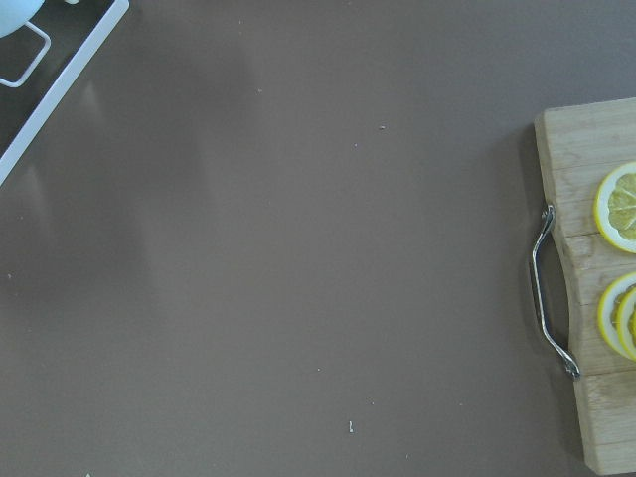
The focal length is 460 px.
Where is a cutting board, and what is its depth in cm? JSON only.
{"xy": [583, 141], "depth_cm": 30.4}
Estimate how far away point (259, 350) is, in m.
0.326
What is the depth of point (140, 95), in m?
0.340
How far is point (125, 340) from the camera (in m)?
0.332
